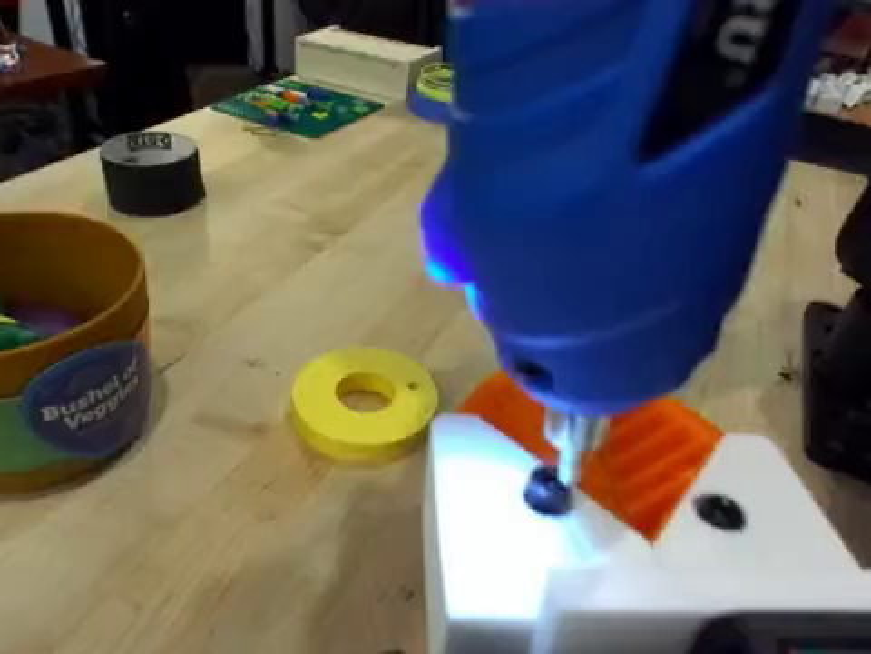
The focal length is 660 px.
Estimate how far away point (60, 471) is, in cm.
33.4
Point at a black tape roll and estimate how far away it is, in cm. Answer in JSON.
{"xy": [155, 173], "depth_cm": 57.0}
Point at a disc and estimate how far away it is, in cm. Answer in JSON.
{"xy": [365, 400], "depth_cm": 41.4}
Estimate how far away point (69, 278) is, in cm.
39.7
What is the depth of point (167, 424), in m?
0.386
